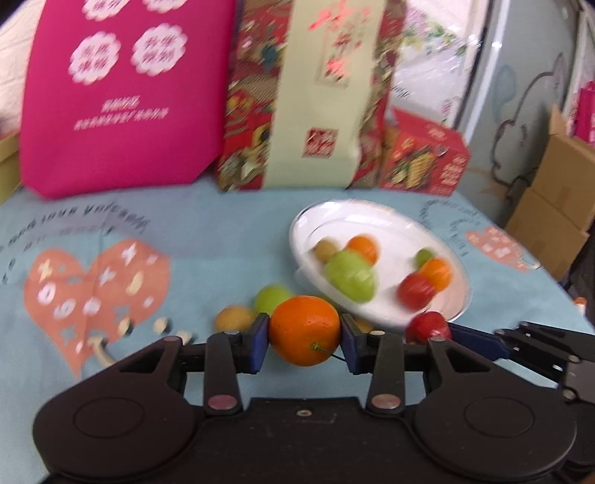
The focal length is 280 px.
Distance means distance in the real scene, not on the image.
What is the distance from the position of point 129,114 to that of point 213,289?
0.250 meters

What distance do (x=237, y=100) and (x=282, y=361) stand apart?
0.931ft

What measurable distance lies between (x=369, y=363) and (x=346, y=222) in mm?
259

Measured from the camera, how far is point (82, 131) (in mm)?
234

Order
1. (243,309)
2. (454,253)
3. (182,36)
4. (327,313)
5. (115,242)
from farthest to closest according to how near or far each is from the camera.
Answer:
(454,253)
(182,36)
(115,242)
(243,309)
(327,313)

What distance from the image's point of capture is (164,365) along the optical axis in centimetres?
7.4

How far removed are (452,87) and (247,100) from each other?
0.581 meters

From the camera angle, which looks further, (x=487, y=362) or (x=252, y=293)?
(x=252, y=293)

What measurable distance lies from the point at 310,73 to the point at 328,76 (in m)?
0.024

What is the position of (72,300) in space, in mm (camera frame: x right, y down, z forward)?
(-188, 37, 163)

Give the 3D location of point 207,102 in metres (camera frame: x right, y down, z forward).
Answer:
(-0.123, -0.194, 0.298)

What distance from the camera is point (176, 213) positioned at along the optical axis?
11.52 inches

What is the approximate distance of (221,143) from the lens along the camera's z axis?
12.94 inches

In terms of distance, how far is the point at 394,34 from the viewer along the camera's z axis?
0.306 metres

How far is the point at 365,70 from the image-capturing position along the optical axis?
314 millimetres

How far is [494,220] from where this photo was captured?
3.407ft

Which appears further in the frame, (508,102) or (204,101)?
(508,102)

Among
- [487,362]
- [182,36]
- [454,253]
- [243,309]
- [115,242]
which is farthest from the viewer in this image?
[454,253]

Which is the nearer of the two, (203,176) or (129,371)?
(129,371)

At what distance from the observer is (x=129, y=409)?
1.94 inches

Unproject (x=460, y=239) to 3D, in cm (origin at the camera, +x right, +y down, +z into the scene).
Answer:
(26.0, -2.5, 40.9)

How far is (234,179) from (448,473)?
0.371 metres

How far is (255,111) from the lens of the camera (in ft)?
0.983
